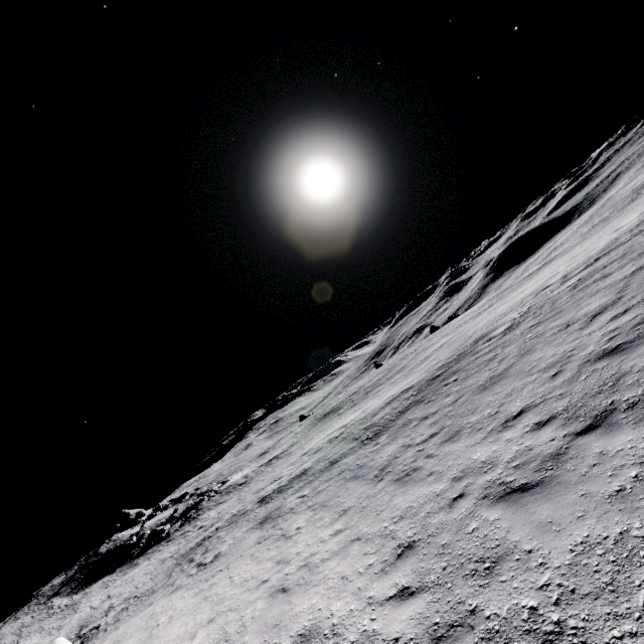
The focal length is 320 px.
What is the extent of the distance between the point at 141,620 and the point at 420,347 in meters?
30.6

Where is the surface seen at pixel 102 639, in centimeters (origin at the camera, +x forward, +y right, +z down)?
(1541, -1052, 1519)

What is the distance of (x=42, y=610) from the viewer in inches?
1163

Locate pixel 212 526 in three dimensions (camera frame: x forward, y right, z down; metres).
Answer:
(24.61, -8.34, 15.65)

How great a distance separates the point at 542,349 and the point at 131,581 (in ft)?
107

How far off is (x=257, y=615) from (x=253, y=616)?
143 millimetres

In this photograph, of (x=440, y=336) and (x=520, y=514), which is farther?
(x=440, y=336)

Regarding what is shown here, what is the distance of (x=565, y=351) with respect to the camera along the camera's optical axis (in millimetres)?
8648

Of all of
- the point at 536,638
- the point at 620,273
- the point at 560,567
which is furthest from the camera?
the point at 620,273

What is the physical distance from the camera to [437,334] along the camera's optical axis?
117 ft

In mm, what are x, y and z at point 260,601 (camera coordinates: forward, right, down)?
(7617, -1464, 6606)

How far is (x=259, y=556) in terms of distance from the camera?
1073 centimetres

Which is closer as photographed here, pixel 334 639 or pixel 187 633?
pixel 334 639

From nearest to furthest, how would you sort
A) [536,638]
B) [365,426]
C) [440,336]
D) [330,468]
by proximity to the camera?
[536,638] → [330,468] → [365,426] → [440,336]

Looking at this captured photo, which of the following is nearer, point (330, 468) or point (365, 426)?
point (330, 468)

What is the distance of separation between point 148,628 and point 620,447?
47.1 feet

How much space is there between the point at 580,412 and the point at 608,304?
17.1 ft

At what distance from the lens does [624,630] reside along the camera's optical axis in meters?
2.83

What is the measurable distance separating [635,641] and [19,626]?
4542 centimetres

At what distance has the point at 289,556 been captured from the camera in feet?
29.9

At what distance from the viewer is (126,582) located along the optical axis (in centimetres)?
2577

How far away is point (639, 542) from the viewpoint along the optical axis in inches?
132

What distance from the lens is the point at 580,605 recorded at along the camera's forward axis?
324 cm
